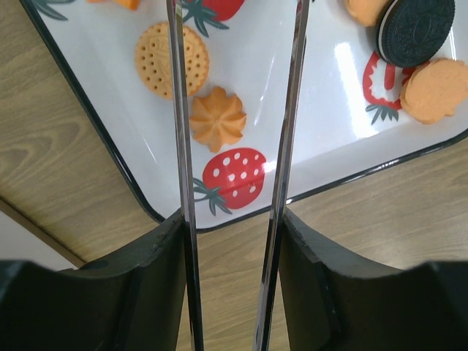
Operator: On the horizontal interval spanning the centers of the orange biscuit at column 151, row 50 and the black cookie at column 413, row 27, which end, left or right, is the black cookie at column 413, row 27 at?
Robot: right
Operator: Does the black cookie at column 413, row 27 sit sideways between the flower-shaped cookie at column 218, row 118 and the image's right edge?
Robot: yes
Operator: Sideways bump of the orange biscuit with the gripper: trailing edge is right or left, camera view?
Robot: right
